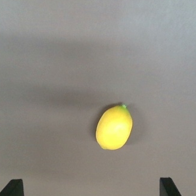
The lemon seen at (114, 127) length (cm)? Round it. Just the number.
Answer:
9
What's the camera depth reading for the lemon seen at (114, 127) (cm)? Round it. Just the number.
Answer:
40
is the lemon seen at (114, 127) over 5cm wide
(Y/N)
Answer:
Y
